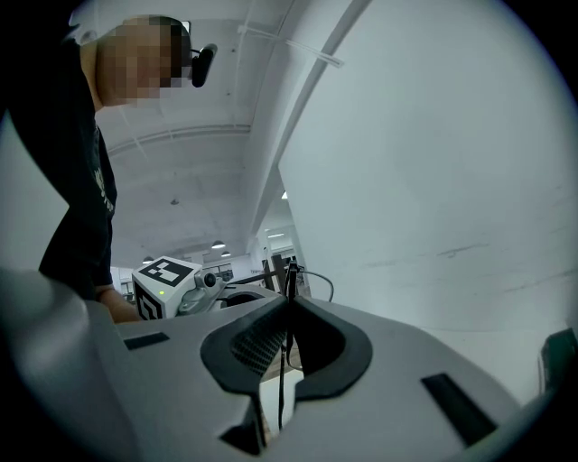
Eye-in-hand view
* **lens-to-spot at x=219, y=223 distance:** 4.93 metres
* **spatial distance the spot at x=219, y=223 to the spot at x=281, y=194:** 2.86 metres
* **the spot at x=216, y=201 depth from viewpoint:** 3.93 metres
